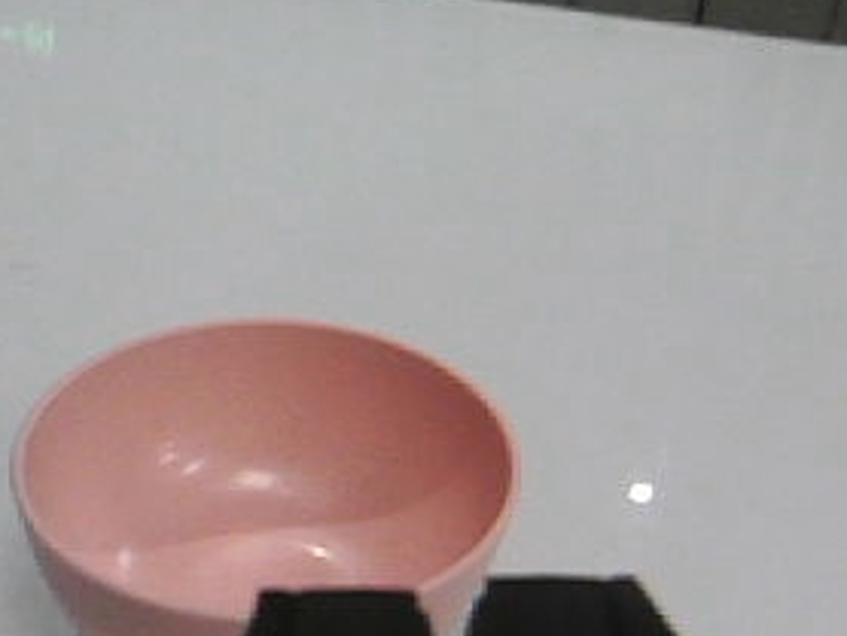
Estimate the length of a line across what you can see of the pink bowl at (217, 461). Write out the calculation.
Real size: about 13.4 cm
Opposite edges: (38, 553), (506, 427)
Apparent size = sqrt((506 - 38)^2 + (553 - 427)^2) = 485 px
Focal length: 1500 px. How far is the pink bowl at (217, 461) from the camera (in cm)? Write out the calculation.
Distance from the camera = focal length * real size / apparent size = 1500 * 13.4 / 485 = 41.4 cm
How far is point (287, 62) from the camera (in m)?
0.81
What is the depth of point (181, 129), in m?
0.72
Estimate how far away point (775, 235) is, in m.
0.67
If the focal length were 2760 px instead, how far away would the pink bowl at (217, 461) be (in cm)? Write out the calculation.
Distance from the camera = focal length * real size / apparent size = 2760 * 13.4 / 485 = 76.3 cm
